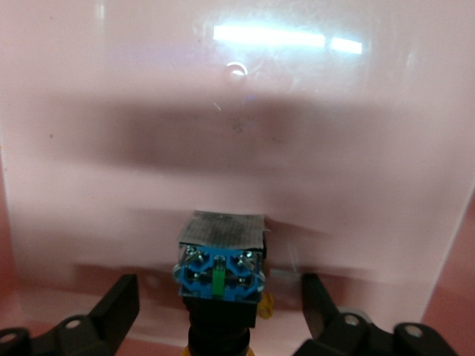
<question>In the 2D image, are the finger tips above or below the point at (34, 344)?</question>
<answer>Above.</answer>
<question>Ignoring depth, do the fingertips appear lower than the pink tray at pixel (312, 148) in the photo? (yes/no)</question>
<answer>Yes.</answer>
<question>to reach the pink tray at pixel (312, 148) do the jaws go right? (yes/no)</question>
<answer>Yes.</answer>
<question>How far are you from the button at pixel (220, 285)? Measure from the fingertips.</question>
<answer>48 millimeters.</answer>
